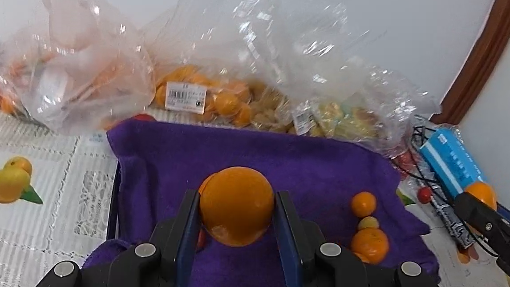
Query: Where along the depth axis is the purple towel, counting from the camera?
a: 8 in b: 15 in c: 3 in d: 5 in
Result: a
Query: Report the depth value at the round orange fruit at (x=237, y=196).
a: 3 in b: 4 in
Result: b
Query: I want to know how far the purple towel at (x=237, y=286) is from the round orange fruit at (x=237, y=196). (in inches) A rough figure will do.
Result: 6 in.
